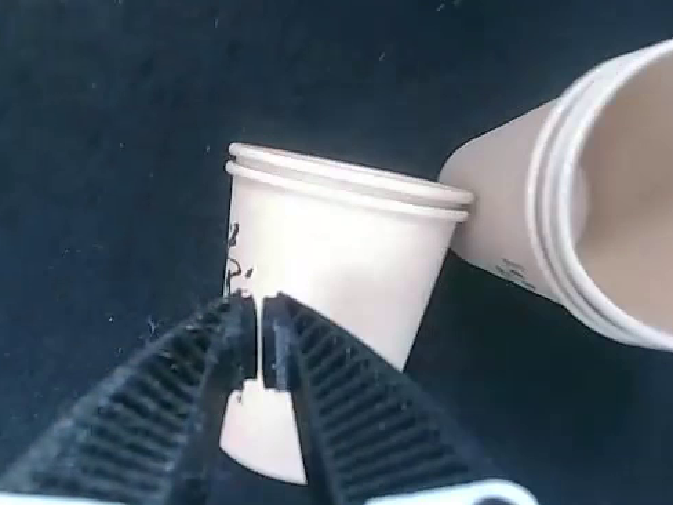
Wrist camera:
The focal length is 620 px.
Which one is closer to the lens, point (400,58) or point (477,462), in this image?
point (477,462)
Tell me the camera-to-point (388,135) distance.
22.7 cm
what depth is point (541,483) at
25.0 cm
